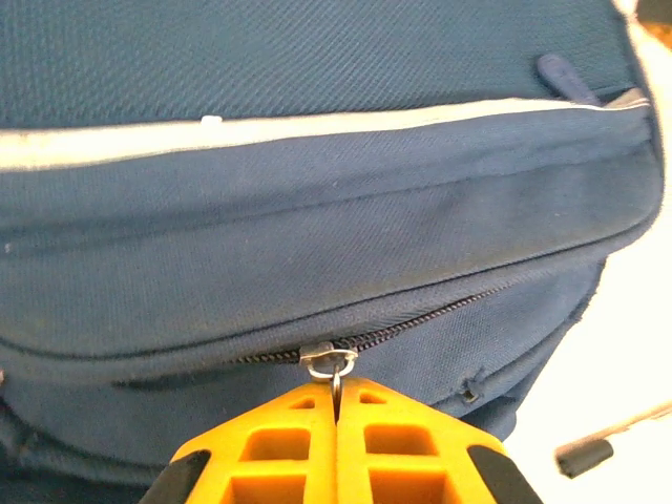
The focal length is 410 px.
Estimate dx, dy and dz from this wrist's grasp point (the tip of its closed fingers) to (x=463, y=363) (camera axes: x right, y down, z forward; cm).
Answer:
(4.5, 0.6, 4.8)

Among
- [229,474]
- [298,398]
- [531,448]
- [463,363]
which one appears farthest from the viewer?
[531,448]

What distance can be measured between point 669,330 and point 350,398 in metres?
0.343

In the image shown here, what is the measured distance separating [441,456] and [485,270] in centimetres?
5.8

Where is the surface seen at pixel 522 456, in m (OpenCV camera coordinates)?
(0.111, 0.121, 0.236)

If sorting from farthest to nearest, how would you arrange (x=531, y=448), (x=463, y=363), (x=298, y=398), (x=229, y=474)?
(x=531, y=448), (x=463, y=363), (x=298, y=398), (x=229, y=474)

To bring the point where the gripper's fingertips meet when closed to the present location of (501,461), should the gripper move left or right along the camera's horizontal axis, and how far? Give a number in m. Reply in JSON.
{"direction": "right", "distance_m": 0.024}

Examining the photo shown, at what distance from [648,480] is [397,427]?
1.006ft

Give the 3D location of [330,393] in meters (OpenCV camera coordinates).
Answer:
(0.000, 0.029, 0.083)

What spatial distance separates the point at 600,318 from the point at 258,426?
0.291 metres

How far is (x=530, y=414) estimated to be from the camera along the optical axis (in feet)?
0.802

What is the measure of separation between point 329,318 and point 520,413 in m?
0.206

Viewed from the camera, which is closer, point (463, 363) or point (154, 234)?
point (154, 234)

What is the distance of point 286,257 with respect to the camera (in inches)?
3.64

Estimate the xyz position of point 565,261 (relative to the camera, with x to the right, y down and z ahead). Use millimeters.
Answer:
(68, 4, 119)

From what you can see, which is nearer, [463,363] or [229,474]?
[229,474]

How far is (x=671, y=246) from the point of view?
329 millimetres

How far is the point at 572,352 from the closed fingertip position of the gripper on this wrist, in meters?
0.237

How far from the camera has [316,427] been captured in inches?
2.76

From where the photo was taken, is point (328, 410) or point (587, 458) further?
point (587, 458)

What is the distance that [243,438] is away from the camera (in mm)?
68

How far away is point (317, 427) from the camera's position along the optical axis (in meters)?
0.070

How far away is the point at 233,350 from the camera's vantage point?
8.4cm

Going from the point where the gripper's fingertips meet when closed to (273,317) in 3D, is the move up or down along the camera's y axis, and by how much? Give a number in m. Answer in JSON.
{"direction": "up", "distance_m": 0.020}

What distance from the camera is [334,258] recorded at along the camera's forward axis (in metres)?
0.095

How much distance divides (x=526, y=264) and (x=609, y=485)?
0.784 ft

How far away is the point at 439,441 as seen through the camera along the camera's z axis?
2.54 inches
